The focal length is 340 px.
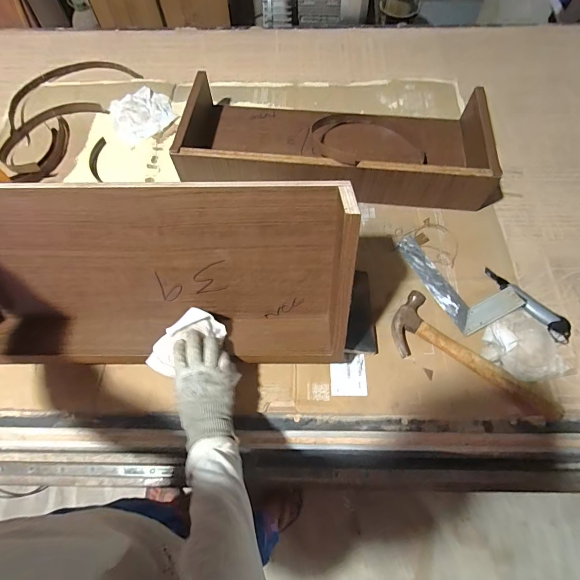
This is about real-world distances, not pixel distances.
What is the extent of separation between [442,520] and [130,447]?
95.9 cm

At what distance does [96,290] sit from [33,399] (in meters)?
0.232

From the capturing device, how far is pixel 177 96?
3.336 ft

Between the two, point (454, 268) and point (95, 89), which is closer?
point (454, 268)

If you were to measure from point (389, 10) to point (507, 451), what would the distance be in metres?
1.764

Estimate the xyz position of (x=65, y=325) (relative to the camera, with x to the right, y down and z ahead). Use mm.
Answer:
(-434, 68, 667)

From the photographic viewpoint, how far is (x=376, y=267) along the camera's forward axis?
2.440 feet

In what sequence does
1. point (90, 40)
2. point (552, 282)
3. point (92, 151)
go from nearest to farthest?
point (552, 282) < point (92, 151) < point (90, 40)

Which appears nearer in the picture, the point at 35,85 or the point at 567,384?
the point at 567,384

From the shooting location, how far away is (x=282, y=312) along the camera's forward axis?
666 millimetres

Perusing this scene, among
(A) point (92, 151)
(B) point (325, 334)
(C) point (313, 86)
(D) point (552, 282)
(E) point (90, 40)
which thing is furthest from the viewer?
(E) point (90, 40)

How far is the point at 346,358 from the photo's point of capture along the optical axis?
0.663m

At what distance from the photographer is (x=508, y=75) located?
97.6 centimetres

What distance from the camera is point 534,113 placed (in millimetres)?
933

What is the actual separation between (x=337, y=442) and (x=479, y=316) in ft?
1.201

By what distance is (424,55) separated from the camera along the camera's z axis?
40.64 inches

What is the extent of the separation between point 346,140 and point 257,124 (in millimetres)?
241

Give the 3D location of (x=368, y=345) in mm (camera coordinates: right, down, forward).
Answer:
(146, 104, 642)

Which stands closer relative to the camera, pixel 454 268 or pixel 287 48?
pixel 454 268

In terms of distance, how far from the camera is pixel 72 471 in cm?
67.8

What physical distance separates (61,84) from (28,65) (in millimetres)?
144

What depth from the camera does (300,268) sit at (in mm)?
601

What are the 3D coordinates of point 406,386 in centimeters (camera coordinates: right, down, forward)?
(21.6, 17.8, 63.9)
